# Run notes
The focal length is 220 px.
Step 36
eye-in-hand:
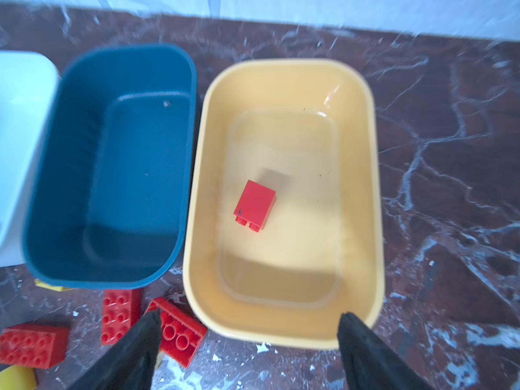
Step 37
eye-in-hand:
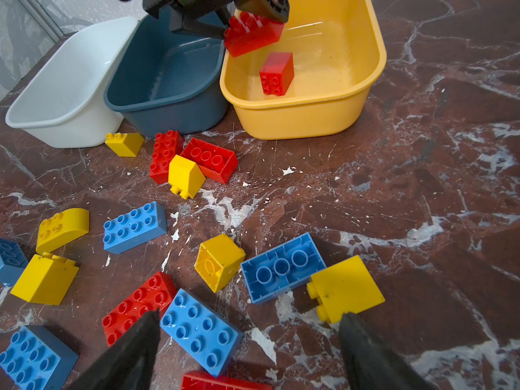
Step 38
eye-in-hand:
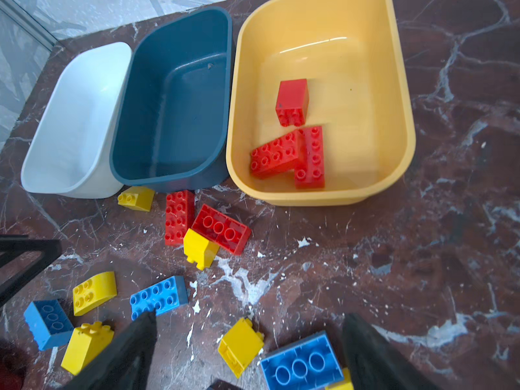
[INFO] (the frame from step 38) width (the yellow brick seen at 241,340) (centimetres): 4.2
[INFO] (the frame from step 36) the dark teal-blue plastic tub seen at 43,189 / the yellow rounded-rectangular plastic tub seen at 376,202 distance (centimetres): 32.5
